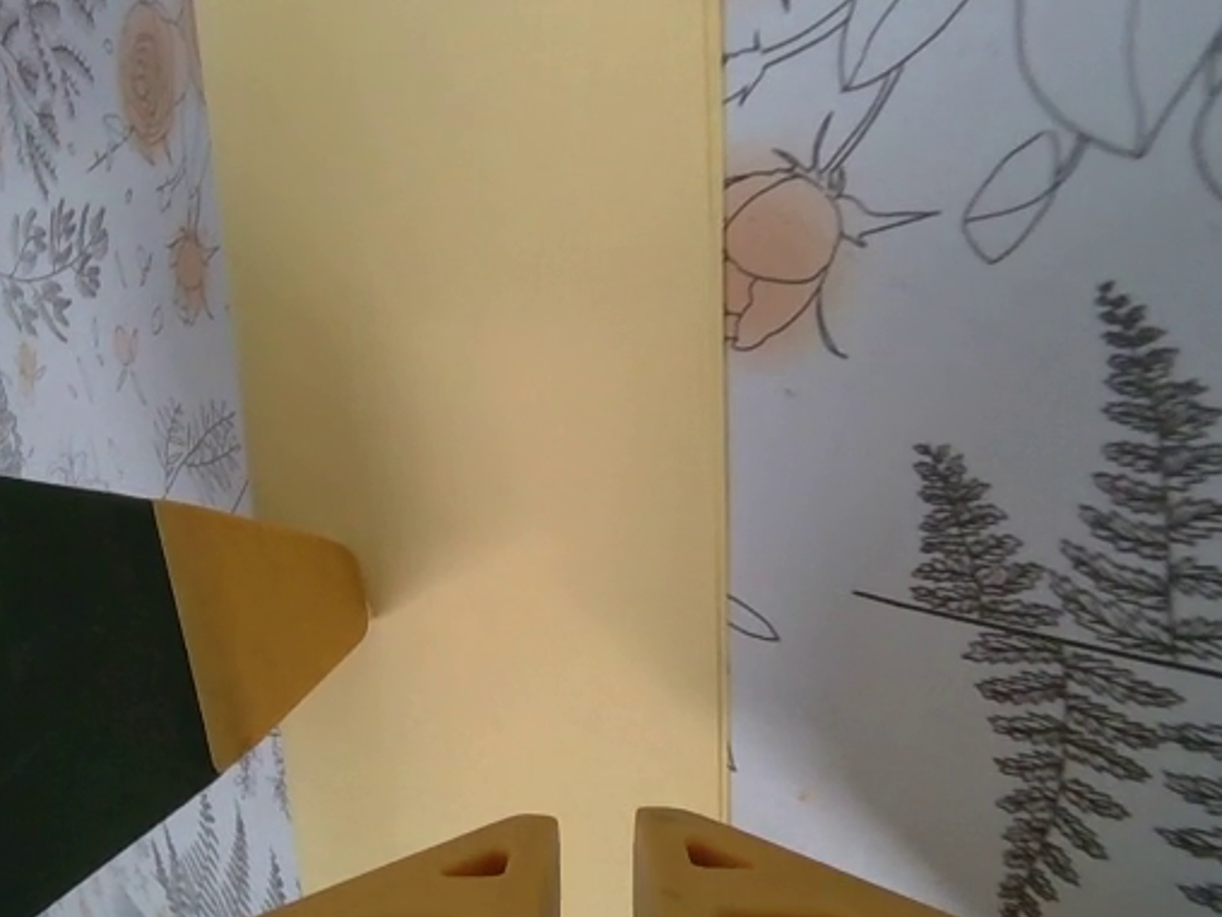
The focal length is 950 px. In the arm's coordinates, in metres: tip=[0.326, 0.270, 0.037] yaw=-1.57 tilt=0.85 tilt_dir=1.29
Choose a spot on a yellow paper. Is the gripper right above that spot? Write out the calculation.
Yellow paper: at (470, 140)
Where the gripper would land: (741, 780)
Offset right in the image ≈ -0.043 m
Offset up in the image ≈ 0.072 m
Image right, in the arm's axes = (cos(yaw), sin(yaw)) = (cos(-1.57), sin(-1.57)) = (0.001, -1.000)
Image up, in the arm's axes = (-sin(yaw), cos(yaw)) = (1.000, 0.001)
Move = offset right * image right + offset up * image up = -0.043 * (0.001, -1.000) + 0.072 * (1.000, 0.001) = (0.072, 0.043) m
New position = tip + move = (0.326, 0.270) + (0.072, 0.043) = (0.398, 0.313) m
Length of the move = sqrt(0.072^2 + 0.043^2) = 0.084 m
Lined up (within 0.02 m)? 0.084 >= 0.02, so no
